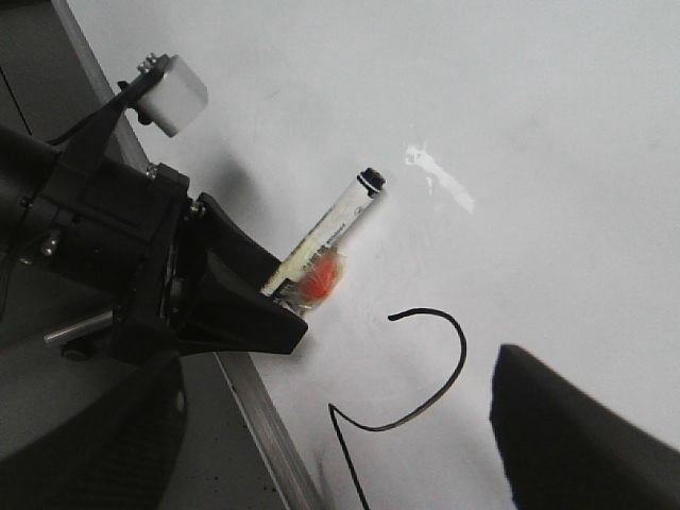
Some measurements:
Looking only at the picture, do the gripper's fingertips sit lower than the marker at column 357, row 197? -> yes
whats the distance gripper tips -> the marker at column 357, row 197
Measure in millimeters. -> 181
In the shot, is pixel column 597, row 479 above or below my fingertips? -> below
